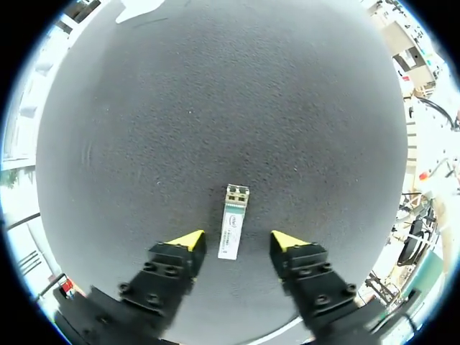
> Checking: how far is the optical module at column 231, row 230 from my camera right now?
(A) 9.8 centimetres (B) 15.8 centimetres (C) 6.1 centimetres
(A) 9.8 centimetres
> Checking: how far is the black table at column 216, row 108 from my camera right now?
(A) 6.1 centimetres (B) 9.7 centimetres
(B) 9.7 centimetres
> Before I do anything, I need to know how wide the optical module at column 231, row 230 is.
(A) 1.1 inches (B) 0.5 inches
(B) 0.5 inches
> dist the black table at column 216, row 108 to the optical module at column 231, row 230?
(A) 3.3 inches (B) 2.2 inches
(A) 3.3 inches
